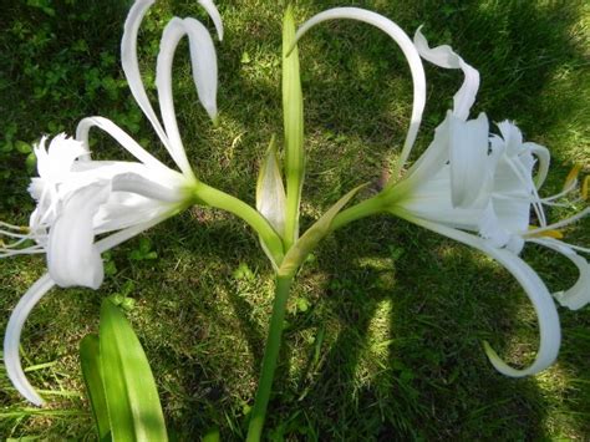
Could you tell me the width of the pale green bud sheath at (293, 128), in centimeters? about 0.8 centimeters
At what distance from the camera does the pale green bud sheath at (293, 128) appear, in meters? about 0.367 meters
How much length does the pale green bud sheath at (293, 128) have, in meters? about 0.103 meters
